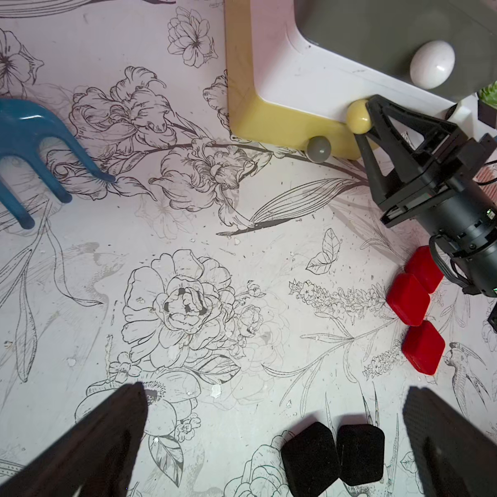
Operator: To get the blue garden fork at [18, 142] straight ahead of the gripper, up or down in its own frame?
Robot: up
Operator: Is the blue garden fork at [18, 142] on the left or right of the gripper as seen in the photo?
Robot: left
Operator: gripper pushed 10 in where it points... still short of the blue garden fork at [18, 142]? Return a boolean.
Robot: false
